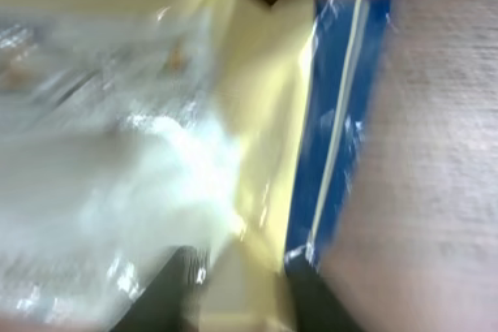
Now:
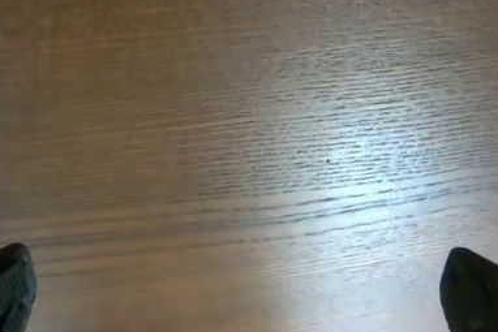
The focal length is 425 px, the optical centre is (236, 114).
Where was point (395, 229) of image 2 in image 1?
out of view
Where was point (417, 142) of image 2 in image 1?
out of view
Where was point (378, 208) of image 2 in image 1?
out of view
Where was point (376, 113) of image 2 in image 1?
out of view
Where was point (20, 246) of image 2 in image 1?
on the gripper
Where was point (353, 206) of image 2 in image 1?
out of view
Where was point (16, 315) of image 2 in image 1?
on the gripper
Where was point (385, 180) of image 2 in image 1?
out of view
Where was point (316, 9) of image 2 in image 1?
out of view
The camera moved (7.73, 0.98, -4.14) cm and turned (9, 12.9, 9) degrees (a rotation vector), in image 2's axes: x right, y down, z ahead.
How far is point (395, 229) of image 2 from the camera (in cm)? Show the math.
Same point in image 1: out of view, so can't triangulate
Depth by eye ≈ 21.6 cm
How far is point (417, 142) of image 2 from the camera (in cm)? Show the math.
Same point in image 1: out of view, so can't triangulate
Depth by eye ≈ 19.2 cm
